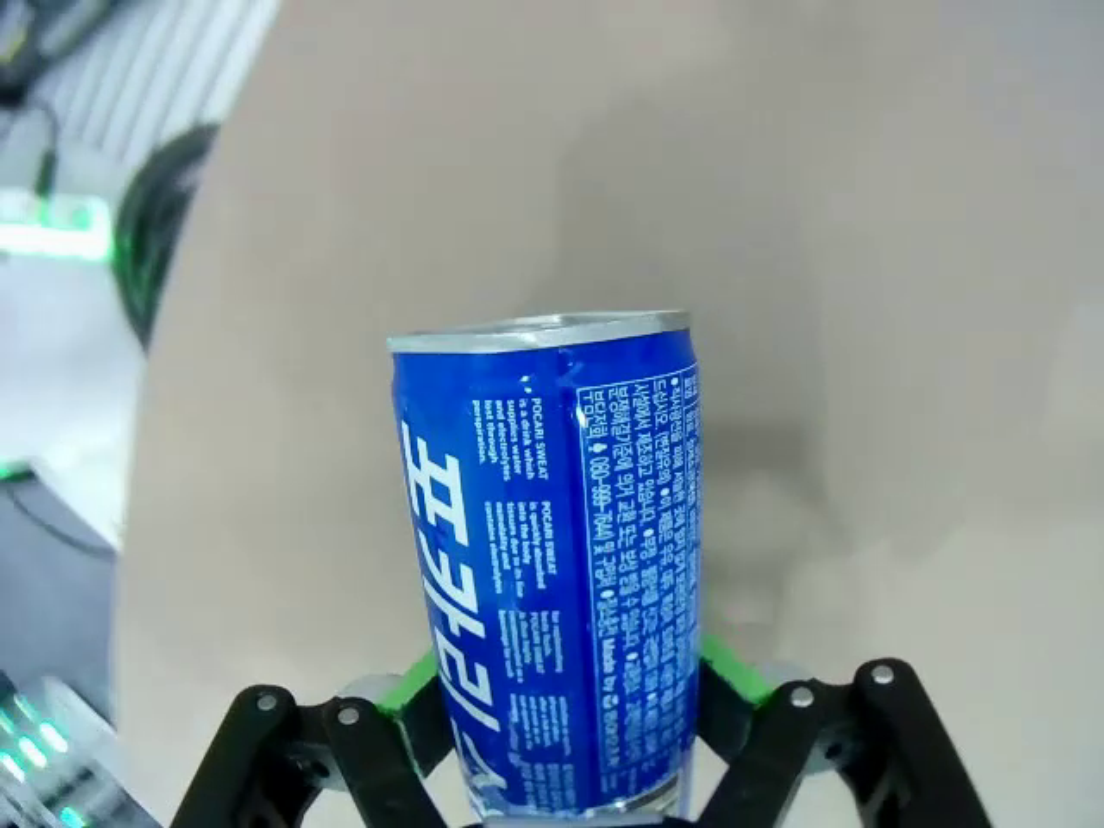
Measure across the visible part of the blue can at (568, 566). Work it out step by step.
Physical span ≈ 4.8 cm
Edge pixels: (420, 577), (699, 557)
Span in pixels = √((699 - 420)² + (577 - 557)²) = 280 px
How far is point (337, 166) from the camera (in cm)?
27.0
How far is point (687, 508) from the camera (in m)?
0.10
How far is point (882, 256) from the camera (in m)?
0.21
